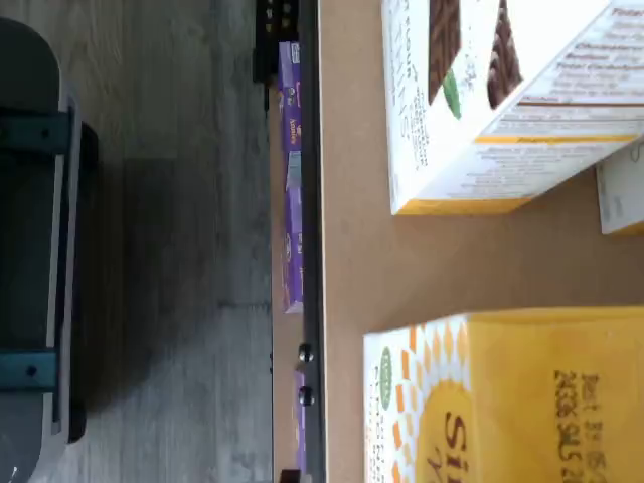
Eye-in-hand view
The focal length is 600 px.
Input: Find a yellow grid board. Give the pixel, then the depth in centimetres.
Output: I'd need a view that shows the yellow grid board, and this one doesn't.
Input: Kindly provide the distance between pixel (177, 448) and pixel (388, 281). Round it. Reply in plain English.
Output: The estimated distance from pixel (388, 281) to pixel (177, 448) is 76 cm.
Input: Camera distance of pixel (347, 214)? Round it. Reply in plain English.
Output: The photo places pixel (347, 214) at a depth of 26 cm.
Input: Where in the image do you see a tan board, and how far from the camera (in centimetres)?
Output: (404, 263), 26 cm
